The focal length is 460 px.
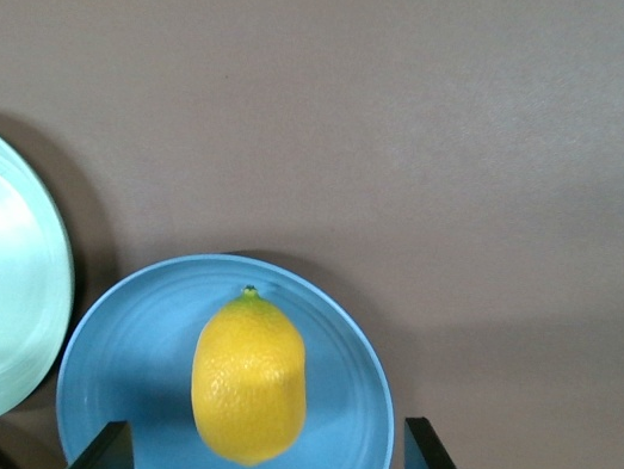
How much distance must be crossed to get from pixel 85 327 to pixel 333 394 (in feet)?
0.477

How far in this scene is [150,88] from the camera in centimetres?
26.8

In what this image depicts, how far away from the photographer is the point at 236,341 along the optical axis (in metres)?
0.222

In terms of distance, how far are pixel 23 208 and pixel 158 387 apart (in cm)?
13.4

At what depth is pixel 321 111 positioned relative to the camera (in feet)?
0.858

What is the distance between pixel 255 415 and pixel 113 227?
14.4cm

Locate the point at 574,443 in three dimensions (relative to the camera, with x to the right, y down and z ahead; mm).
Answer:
(154, 122, 266)

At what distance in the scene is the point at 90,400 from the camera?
0.265 meters

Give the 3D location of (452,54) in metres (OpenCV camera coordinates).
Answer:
(0.075, -0.097, 0.254)

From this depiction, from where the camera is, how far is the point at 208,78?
265mm

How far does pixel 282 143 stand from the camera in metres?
0.265

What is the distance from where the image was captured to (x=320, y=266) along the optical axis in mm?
269

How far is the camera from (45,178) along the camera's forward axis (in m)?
0.277

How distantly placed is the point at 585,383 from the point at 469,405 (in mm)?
66

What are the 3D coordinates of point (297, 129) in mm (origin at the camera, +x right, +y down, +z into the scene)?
(-8, -59, 263)

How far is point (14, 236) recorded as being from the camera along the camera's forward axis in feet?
0.898

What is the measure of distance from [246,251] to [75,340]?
10.8 centimetres

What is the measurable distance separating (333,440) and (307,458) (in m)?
0.020
